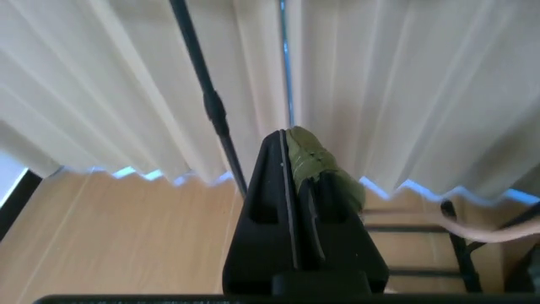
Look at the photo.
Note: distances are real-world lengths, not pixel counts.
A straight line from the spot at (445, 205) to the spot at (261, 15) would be 40.9 inches long.
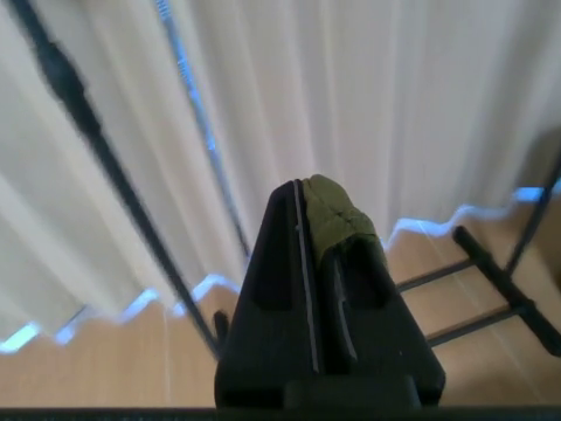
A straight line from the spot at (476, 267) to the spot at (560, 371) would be 11.8 inches long.
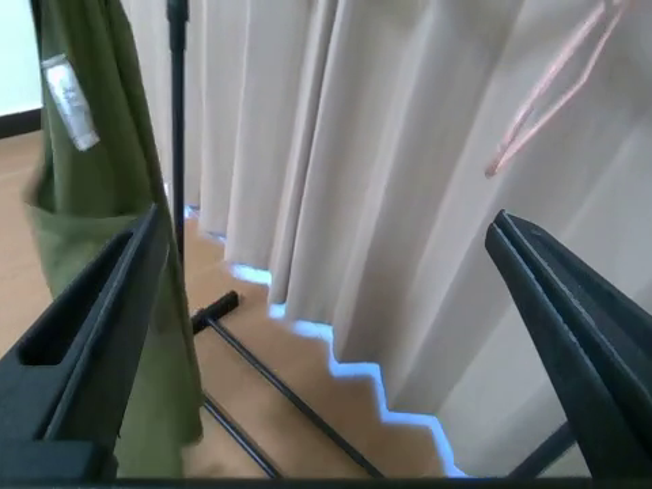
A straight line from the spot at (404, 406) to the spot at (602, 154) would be 27.8 inches long.
